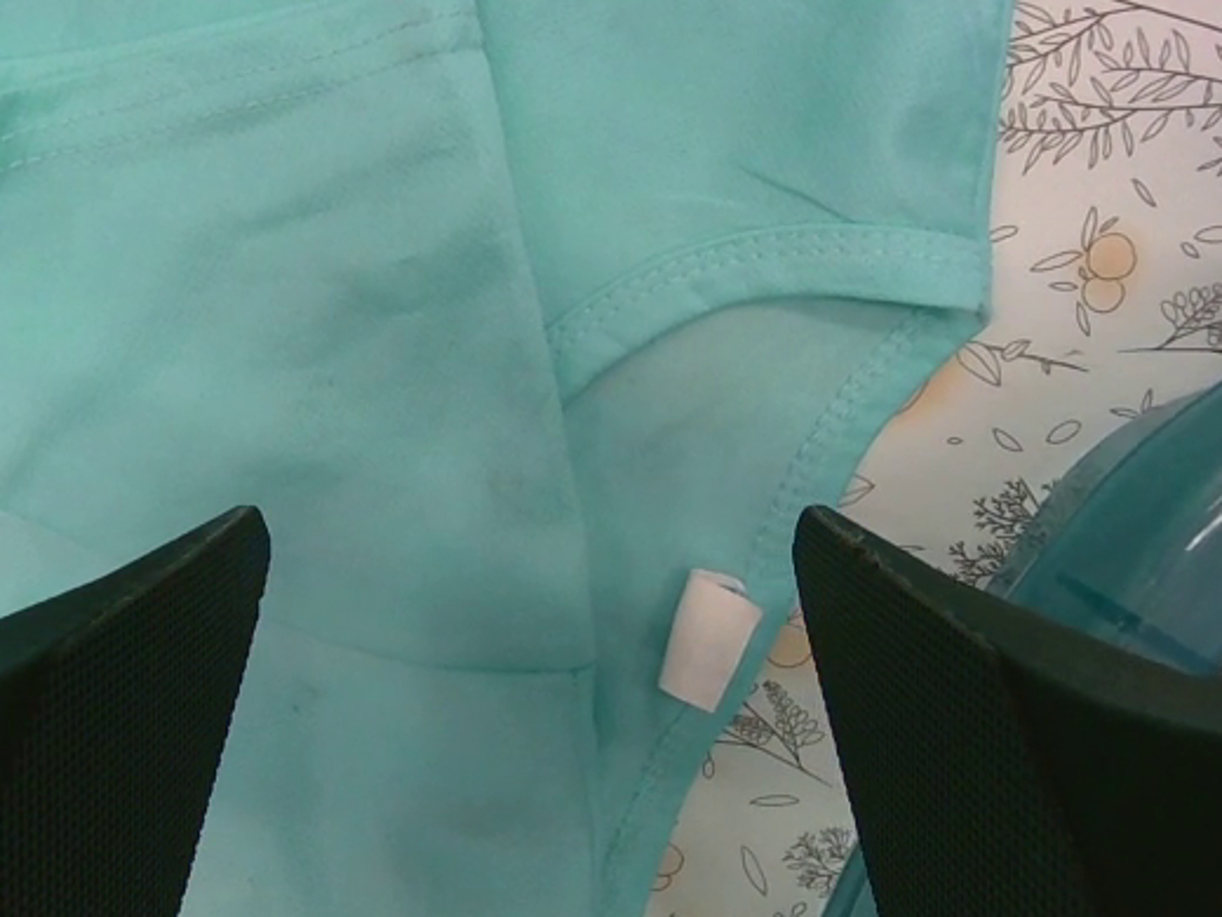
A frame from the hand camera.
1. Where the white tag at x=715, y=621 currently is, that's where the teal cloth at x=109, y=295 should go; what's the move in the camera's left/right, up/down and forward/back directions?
right 0.129 metres, then down 0.069 metres, then back 0.001 metres
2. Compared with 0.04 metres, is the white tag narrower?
yes
